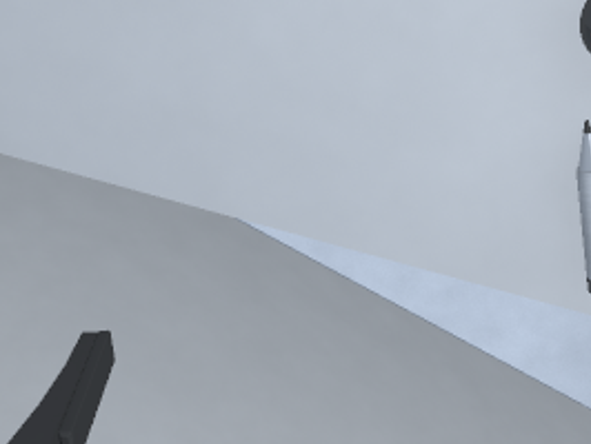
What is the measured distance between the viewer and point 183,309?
88.3 centimetres

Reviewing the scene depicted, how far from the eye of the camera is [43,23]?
0.406 metres

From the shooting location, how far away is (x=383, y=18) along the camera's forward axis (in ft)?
1.228

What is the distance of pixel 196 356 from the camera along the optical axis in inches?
32.71

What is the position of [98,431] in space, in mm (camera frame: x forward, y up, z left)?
(693, -180, 170)

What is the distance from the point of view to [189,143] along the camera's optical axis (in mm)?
420

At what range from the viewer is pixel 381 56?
0.382 metres

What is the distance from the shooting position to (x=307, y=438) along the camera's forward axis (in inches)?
31.83

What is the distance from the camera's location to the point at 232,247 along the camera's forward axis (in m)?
1.038

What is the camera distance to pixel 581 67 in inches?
14.47
